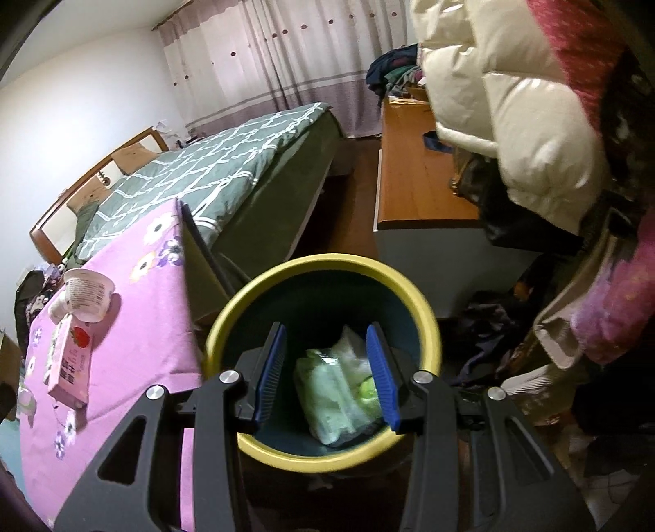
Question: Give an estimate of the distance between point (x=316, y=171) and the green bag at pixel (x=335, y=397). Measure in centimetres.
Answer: 130.7 centimetres or so.

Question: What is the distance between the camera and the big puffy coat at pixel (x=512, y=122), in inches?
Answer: It's roughly 5.4 inches from the lens.

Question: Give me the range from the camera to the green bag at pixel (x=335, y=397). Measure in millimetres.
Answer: Somewhere near 307 millimetres.

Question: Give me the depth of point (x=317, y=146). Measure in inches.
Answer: Looks like 56.7 inches.

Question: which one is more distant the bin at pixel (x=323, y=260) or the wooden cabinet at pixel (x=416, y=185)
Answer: The wooden cabinet.

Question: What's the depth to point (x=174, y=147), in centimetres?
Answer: 256.4 centimetres from the camera.

